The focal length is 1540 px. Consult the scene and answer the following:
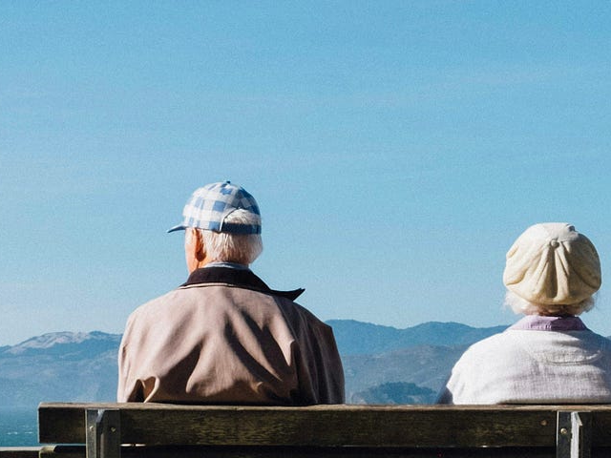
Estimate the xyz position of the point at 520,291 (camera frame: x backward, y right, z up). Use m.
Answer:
(-4.91, 0.69, -0.20)

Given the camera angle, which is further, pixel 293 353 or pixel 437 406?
pixel 293 353

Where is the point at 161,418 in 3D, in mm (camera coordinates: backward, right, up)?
(-3751, -347, -459)

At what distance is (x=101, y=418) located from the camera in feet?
12.2

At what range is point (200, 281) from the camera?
199 inches

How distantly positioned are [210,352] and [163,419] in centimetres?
101

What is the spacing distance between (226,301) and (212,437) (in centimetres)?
118

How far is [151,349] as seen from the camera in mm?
4859

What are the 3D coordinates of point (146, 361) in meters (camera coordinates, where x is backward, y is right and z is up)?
(-4.86, -0.50, -0.41)

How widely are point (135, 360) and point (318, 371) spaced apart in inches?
24.2

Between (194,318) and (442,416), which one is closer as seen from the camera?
(442,416)

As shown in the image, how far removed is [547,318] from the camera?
4.89m

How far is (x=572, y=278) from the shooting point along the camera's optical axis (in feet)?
15.8

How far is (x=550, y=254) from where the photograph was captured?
4826 millimetres

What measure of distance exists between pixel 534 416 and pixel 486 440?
131 mm

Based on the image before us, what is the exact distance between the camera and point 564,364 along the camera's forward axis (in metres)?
4.77

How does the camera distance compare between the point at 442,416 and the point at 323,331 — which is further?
the point at 323,331

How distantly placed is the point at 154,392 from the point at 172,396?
6 cm

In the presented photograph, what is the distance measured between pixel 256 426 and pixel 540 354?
4.39 ft

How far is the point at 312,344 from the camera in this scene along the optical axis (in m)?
5.09

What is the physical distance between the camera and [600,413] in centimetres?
376
